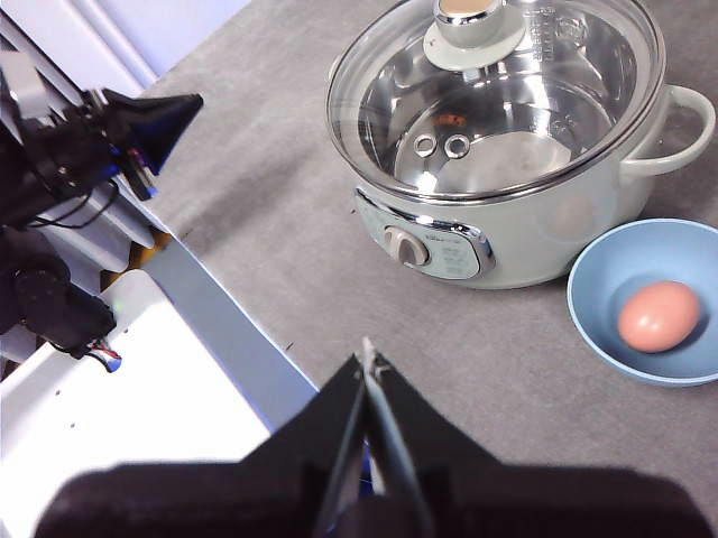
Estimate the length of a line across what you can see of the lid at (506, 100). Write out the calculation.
Physical size ≈ 24.4 cm
Edge pixels: (328, 100), (652, 100)
Size in pixels = 652 - 328 = 324 px
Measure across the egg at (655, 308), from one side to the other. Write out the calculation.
Physical size ≈ 4.4 cm
Edge pixels: (644, 287), (674, 346)
Size in pixels = sqrt((674 - 644)^2 + (346 - 287)^2) = 66 px
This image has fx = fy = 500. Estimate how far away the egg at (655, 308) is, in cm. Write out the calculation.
Depth = focal length * physical size / size in pixels = 500 * 4.4 / 66 = 33.3 cm
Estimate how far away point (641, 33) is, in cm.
35.3
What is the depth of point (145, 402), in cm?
50.1
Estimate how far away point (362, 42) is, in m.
0.446
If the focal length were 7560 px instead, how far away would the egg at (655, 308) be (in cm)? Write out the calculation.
Depth = focal length * physical size / size in pixels = 7560 * 4.4 / 66 = 504.0 cm
